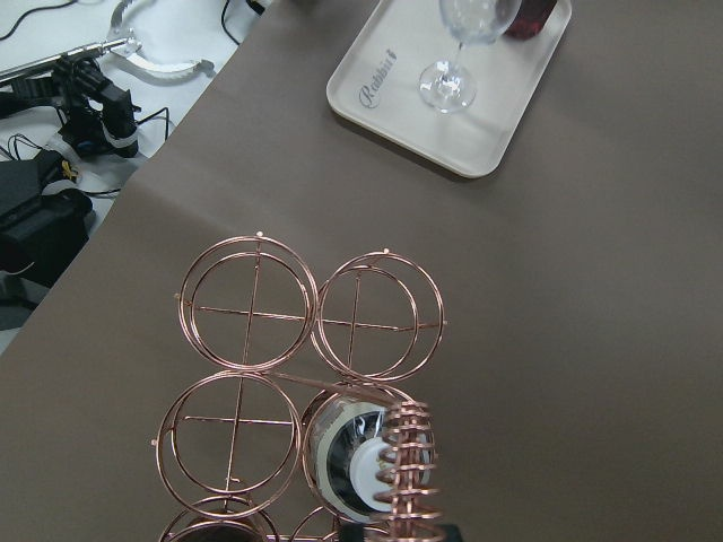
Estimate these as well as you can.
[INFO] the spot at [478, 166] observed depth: 61.5 cm
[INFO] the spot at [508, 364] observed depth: 55.8 cm
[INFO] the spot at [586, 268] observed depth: 59.3 cm
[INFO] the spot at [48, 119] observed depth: 71.3 cm
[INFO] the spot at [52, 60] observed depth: 70.0 cm
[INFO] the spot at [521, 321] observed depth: 57.2 cm
